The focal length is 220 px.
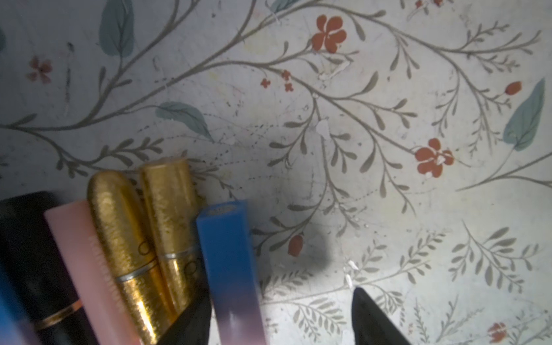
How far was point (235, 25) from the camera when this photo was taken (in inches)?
3.80

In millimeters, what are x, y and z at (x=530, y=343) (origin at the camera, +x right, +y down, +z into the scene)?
(149, 93, 125)

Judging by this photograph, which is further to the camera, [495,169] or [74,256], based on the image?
[495,169]

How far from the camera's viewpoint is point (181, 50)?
97mm

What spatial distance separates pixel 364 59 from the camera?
0.10 metres

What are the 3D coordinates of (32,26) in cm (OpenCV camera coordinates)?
(-10.0, -5.6, 9.3)

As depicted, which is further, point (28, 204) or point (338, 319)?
point (338, 319)

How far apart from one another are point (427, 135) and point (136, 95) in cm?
13.6

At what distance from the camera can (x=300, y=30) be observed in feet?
0.32

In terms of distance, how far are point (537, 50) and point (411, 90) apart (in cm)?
6.4

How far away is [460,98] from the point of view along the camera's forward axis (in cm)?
10.5

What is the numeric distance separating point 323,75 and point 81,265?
128mm

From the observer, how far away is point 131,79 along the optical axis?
97 mm

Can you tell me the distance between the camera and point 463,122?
0.11 m

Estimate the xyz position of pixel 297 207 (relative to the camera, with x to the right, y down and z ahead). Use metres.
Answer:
(0.010, 0.016, 0.108)

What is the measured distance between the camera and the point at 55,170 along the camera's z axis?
10.0cm

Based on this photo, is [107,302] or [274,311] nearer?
[107,302]

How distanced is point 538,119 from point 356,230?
105 millimetres

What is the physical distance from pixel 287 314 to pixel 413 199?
8.5 cm

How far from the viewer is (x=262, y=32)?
0.10m

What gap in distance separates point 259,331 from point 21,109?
0.443 ft
